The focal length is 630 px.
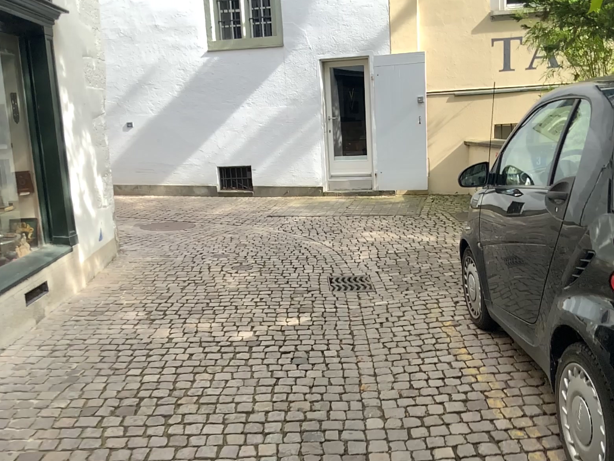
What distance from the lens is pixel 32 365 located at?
378 cm

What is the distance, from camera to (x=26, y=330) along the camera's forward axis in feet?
14.3

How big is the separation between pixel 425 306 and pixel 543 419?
1.96 meters

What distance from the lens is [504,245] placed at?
3215 mm

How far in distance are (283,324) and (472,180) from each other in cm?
179

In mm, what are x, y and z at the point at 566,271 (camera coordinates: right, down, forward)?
(1090, 172, 2594)

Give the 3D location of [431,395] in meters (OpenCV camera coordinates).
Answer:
(0.65, 0.86, 3.25)

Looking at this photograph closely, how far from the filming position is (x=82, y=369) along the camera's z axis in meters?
3.74

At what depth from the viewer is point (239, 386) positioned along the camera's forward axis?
347 centimetres

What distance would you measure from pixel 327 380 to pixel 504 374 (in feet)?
3.22

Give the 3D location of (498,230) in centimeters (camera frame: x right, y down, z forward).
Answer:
(100, 0, 325)

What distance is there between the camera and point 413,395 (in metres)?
3.27

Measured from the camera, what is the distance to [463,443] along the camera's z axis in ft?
9.04

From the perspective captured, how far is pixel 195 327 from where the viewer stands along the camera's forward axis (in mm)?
4512

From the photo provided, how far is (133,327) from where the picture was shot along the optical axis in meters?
4.52
